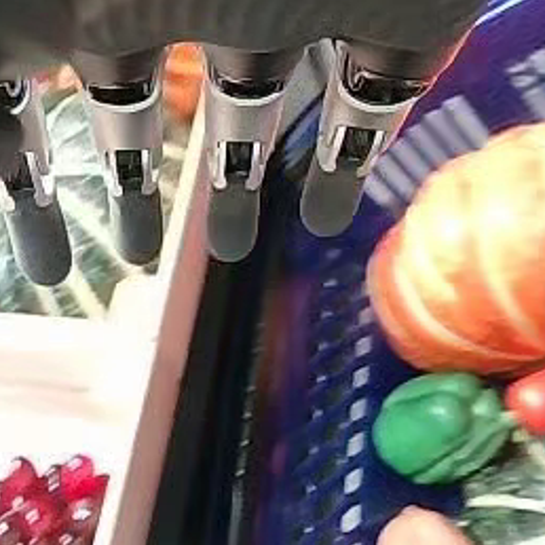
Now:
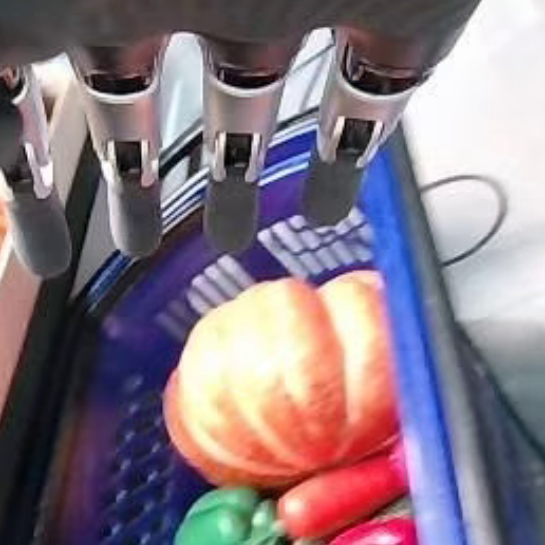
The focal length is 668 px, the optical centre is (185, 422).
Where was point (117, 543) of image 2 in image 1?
[318, 430]
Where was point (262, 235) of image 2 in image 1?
[506, 68]
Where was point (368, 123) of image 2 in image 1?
on the gripper
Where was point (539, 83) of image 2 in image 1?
out of view
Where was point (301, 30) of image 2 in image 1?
on the gripper
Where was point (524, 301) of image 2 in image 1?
out of view
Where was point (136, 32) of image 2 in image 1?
on the gripper
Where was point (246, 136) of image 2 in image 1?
moved
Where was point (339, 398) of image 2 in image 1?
out of view
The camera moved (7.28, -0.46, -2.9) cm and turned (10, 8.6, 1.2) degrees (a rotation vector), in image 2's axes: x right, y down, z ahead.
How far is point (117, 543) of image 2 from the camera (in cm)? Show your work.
Same point in image 1: (318, 430)
Lens distortion: small
Without the rotation = (318, 430) rotated by (-10, -8.6, -1.2) degrees = (219, 545)
Shift in x = 219 - 117 = 102 px
Pixels from centre = 219 - 185 = 34 px
Depth = (focal length * move right - pixels from centre * move ahead) / shift = (668 * 7.28 - 34 * (-2.9)) / 102 = (4863.04 - (-98.6)) / 102 = 4961.64 / 102 = 48.6 cm
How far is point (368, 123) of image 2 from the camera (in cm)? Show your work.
Same point in image 1: it moves with the camera, so can't triangulate
Depth by eye ~ 13.1 cm
